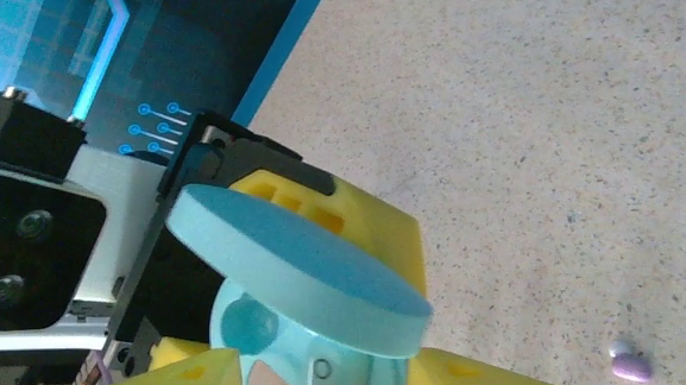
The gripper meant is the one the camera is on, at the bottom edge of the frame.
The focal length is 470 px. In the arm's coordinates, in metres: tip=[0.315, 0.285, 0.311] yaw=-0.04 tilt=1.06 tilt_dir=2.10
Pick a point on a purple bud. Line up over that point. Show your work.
Purple bud: at (630, 366)
Where the gripper would land: (349, 371)
Gap right in the image ≈ -0.010 m (as if seen from straight overhead; perspective puts the point's pixel right of the landing spot)
Gap up in the image ≈ 0.003 m
Image right, in the arm's axes = (cos(yaw), sin(yaw)) = (cos(-0.04), sin(-0.04)) = (0.999, -0.040)
Image up, in the arm's axes = (-sin(yaw), cos(yaw)) = (0.040, 0.999)
Move = gap right × image right + gap up × image up = -0.010 × (0.999, -0.040) + 0.003 × (0.040, 0.999) = (-0.010, 0.003) m
Target = tip + move = (0.315, 0.285) + (-0.010, 0.003) = (0.305, 0.288) m
Length of the move = √((-0.010)² + 0.003²) = 0.010 m
Lined up already (within 0.02 m)? 0.010 < 0.02, so yes
